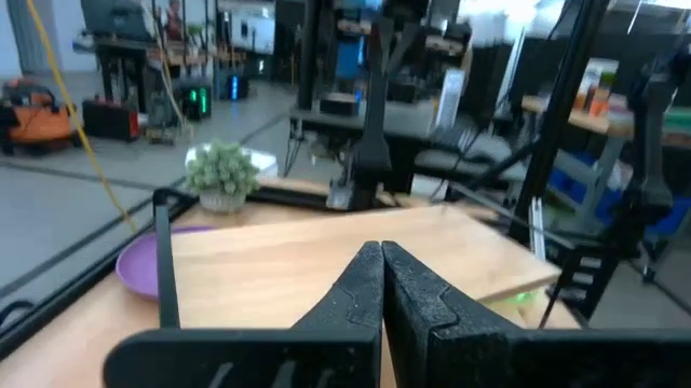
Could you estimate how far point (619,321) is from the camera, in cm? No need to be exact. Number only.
213
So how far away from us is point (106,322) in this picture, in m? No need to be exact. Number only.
0.43
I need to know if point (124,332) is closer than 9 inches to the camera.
no
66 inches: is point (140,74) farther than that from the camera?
yes
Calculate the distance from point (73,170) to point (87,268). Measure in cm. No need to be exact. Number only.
321
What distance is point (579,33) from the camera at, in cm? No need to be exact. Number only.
65
